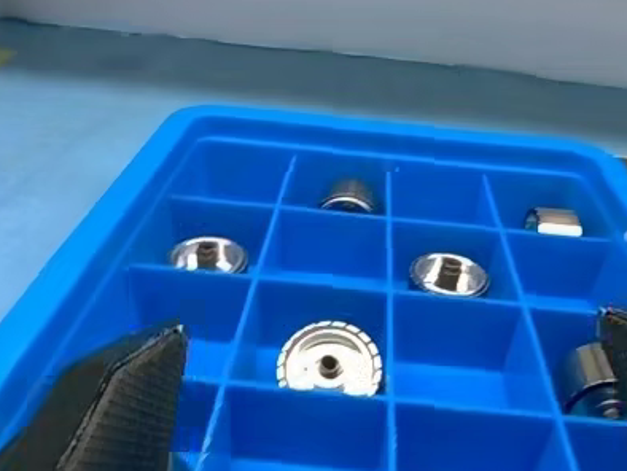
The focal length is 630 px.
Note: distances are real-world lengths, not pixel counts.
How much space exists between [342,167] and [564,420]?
0.586ft

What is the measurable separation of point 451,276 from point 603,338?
0.159m

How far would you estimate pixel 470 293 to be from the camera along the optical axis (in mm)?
256

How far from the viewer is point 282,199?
0.972 feet

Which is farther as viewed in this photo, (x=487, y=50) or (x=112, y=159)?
(x=487, y=50)

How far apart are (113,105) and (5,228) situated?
176mm

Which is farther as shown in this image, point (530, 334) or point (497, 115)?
point (497, 115)

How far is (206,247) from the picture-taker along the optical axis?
0.268 m

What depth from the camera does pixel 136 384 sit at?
8.3 centimetres

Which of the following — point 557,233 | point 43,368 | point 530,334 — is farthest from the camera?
point 557,233

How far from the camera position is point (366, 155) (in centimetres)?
32.5

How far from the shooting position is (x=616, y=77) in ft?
1.919

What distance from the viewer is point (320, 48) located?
0.614 meters

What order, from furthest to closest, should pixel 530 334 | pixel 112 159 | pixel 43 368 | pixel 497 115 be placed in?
pixel 497 115 → pixel 112 159 → pixel 530 334 → pixel 43 368

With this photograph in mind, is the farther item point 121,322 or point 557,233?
point 557,233

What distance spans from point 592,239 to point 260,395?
171 millimetres

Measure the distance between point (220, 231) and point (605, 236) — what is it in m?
0.176

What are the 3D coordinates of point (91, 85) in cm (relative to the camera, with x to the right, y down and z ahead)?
(-17.8, -12.1, 51.1)

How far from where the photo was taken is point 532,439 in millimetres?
191

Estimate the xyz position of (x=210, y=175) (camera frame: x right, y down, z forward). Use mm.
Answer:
(-54, -32, 337)

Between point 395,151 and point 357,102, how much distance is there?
0.195 meters

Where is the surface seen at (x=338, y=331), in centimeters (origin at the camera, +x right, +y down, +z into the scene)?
(0.9, 3.4, 22.1)

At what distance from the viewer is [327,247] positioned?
0.952ft
